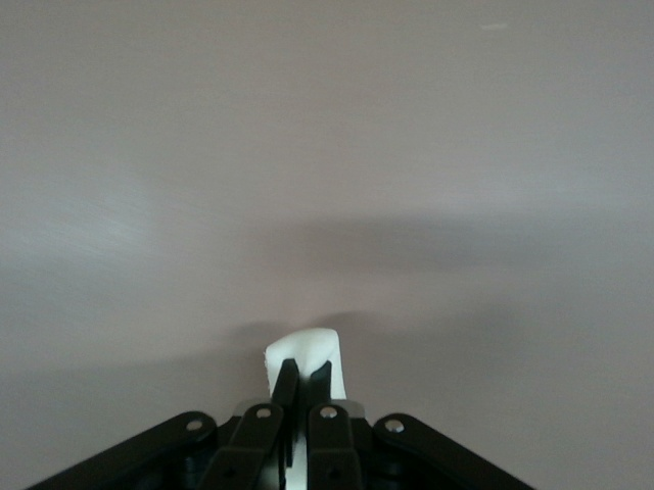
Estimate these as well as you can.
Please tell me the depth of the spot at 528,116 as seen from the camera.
About 8.6 in
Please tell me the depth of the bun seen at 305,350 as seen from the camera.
About 6.3 in
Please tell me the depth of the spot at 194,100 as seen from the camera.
About 7.7 in
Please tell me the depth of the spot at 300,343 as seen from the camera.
About 6.5 in
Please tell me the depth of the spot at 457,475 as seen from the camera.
About 3.6 in
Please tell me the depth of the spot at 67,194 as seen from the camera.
About 7.4 in
